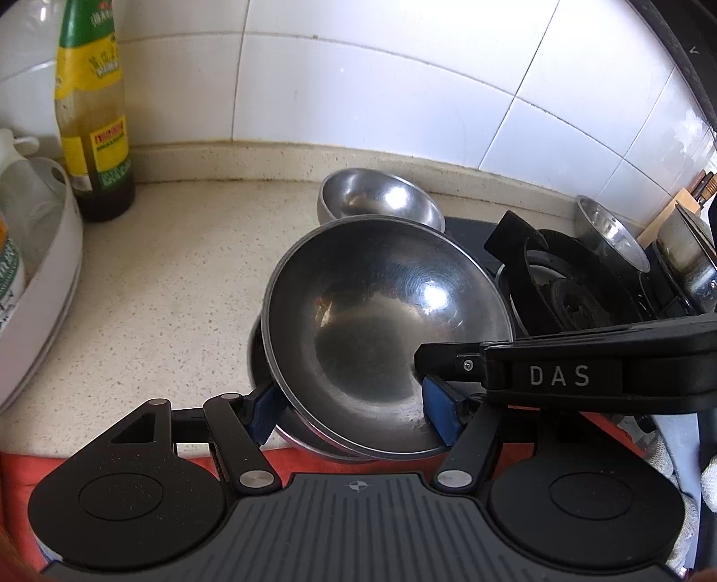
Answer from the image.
Input: Which of the two, the spot at (356, 158) or the large steel bowl located at (380, 331), is further from the camera?
Output: The spot at (356, 158).
Input: What's the depth to the smaller steel bowl located at (376, 196)? Answer in centimetres. No need to be exact. Don't use digits.
Output: Thirty-two centimetres.
Input: What distance is the spot at (320, 159) from the camera at? Answer in centimetres. No need to be exact. Don't use digits.
Output: Thirty-five centimetres.
Input: Which is farther away in this picture, the spot at (386, 370) or the spot at (416, 56)?
Output: The spot at (416, 56).
Input: Would the spot at (473, 159) be more than 30 centimetres from the camera in this shot?
Output: Yes.
Input: Compute the depth of the spot at (207, 60) in camera coordinates. Answer in centimetres. No need to be exact. Don't use digits.
Output: Twenty-four centimetres.
Input: The spot at (261, 248) is how far from the camera? Answer in centimetres. No need to be exact. Don't use digits.
Output: Twenty-nine centimetres.
